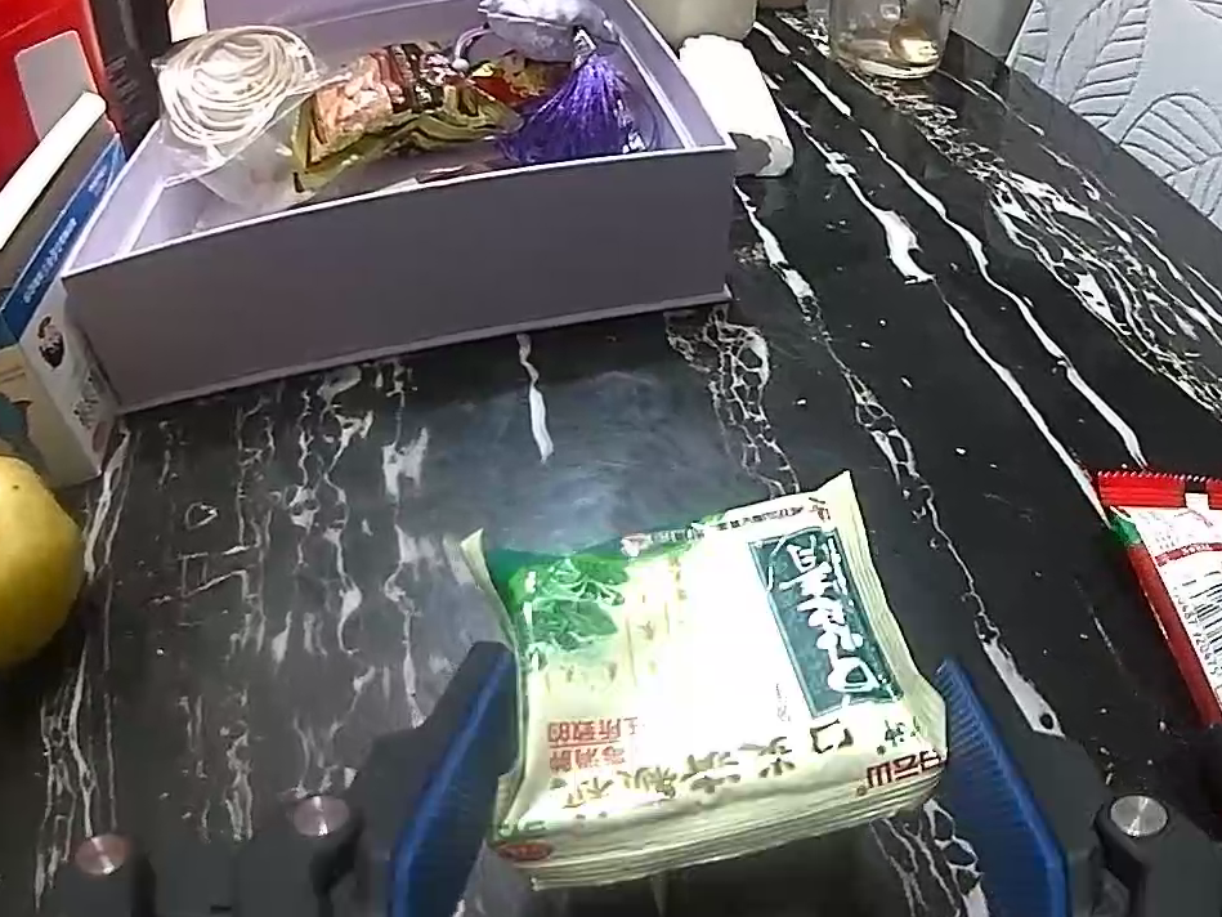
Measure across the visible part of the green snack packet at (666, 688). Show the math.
True size ~ 6.0 cm
Opposite edges: (520, 711), (908, 650)
Apparent size = sqrt((908 - 520)**2 + (711 - 650)**2) = 393 px
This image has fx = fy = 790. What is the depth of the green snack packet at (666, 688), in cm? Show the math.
Distance = focal length * true size / apparent size = 790 * 6.0 / 393 = 12.1 cm
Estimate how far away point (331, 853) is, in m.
0.07
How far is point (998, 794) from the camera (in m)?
0.09
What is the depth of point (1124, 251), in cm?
32.2
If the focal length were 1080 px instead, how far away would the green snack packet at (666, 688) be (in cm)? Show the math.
Distance = focal length * true size / apparent size = 1080 * 6.0 / 393 = 16.5 cm
